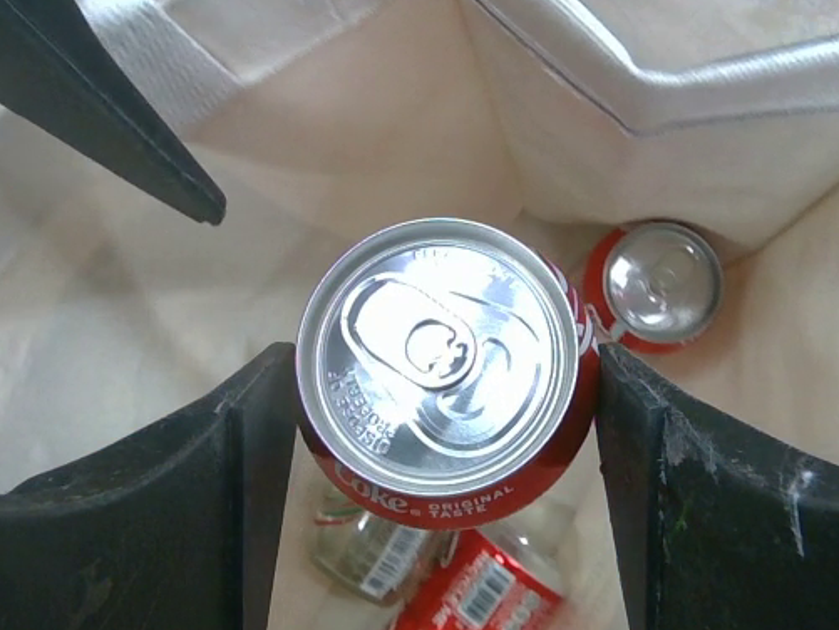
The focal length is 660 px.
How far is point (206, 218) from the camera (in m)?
0.144
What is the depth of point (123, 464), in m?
0.081
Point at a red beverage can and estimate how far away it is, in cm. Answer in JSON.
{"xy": [473, 620], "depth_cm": 31.6}
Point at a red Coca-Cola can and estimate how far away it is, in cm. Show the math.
Position in the image: (447, 359)
Endpoints: (447, 220), (447, 528)
Size in the image = 528 − 220 = 308 px
Physical size ≈ 6.1 cm
Depth = focal length × physical size ÷ size in the image = 660 × 6.1 ÷ 308 = 13.1 cm
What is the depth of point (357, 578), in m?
0.319
